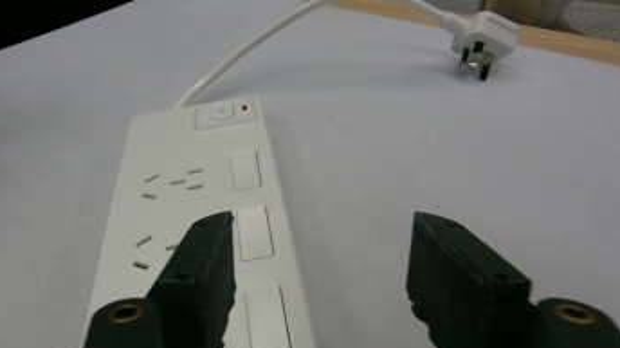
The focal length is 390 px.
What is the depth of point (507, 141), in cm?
23.6
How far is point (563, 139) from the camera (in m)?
0.23
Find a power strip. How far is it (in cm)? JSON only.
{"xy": [199, 172], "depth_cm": 20.4}
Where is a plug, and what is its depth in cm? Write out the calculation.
Location: (485, 35)
Edges: (441, 23), (504, 55)
Span in pixels = sqrt((504 - 441)^2 + (55 - 23)^2) = 71 px
Actual span ≈ 5.0 cm
Depth = focal length * actual span / span in pixels = 390 * 5.0 / 71 = 27.5 cm
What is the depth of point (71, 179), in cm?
25.1
